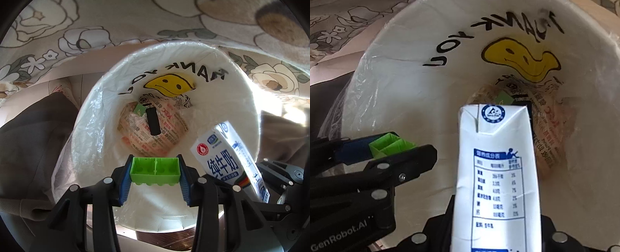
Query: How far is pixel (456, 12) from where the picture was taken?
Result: About 14.2 centimetres.
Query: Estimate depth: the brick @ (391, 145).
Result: It's roughly 13.9 centimetres from the lens.
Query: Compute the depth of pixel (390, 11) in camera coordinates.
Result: Pixel (390, 11) sits about 14.5 centimetres away.
